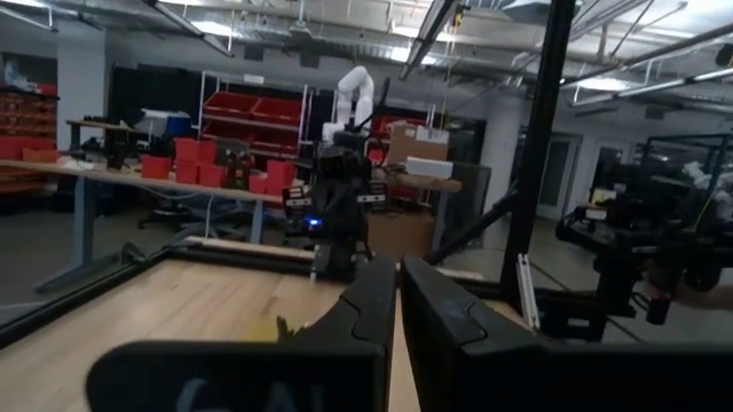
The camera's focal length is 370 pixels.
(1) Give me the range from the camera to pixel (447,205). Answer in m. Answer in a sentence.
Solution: The distance from the camera to pixel (447,205) comes out to 2.91 m.
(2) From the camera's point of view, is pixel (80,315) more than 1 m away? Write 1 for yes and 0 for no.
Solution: 0
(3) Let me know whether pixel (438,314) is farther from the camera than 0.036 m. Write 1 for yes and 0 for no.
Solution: 1
